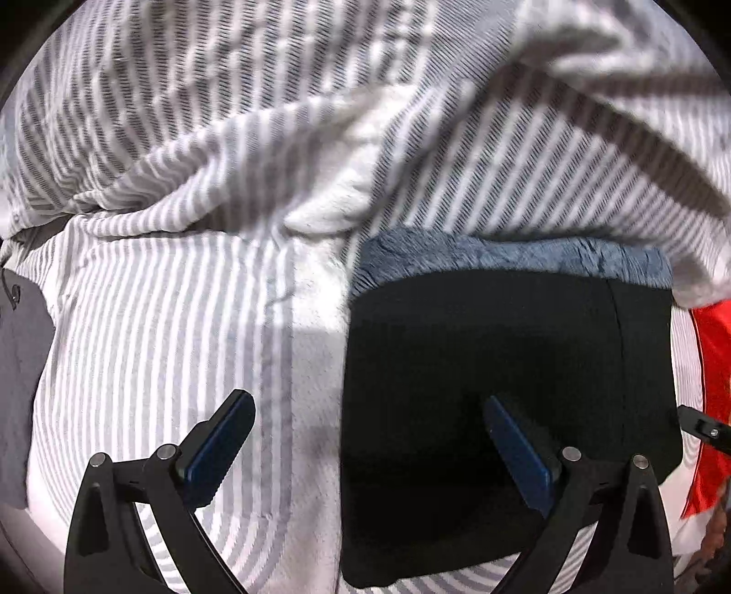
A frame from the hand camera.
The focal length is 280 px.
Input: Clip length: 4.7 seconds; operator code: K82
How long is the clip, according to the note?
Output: The clip is 4.7 seconds long.
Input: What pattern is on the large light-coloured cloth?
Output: It has grey and white stripes.
Input: Which of the spot at pixel (163, 141) and the spot at pixel (168, 396) is at the front, depth-wise?
Output: The spot at pixel (163, 141), by the look of it.
Input: The point at (503, 258): more than 80 mm from the lens or not? Return a boolean.
Output: true
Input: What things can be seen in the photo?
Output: Striped cloth, folded black garment, gripper jaws, something red, something grey
Input: Guess how far the black pants at (487, 335) is from the lens.
Output: Roughly 162 mm from the viewpoint.
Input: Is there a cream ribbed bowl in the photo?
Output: No, there is no bowl in view.
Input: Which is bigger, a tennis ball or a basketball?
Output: A basketball
